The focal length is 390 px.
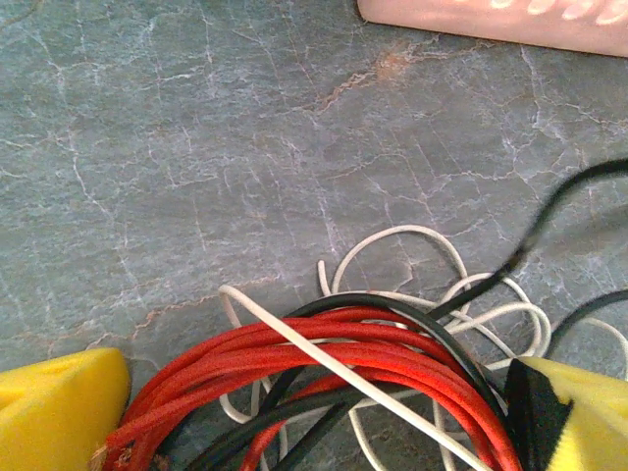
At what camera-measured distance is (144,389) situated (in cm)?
9.1

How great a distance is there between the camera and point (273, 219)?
11.4 cm

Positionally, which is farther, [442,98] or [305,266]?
[442,98]

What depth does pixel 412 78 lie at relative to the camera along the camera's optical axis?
0.14 meters

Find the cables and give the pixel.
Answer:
[377, 359]

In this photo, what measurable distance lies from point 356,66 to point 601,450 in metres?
0.12

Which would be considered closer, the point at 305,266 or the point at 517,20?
the point at 305,266

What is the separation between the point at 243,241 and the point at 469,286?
0.240ft

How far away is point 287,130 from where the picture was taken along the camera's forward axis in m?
0.12

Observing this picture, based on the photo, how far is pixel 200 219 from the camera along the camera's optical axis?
109mm

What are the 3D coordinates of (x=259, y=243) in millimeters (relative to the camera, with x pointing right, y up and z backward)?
(-14, -2, -111)

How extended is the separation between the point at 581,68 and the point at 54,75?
7.70 inches

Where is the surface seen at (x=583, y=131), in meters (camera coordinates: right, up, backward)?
(0.110, 0.042, -0.153)

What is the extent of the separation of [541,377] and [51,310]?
0.11 meters

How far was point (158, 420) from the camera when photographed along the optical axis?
81 mm

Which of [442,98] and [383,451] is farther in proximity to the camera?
[442,98]

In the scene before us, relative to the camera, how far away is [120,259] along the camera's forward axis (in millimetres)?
101

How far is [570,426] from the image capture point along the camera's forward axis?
0.233 feet
